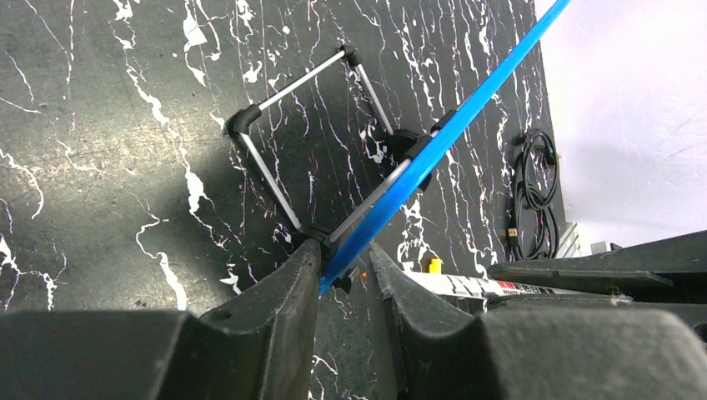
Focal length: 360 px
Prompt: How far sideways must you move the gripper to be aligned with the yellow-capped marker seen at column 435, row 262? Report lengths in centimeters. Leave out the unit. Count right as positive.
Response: 11

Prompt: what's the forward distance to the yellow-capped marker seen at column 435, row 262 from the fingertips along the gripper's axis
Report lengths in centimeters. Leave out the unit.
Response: 14

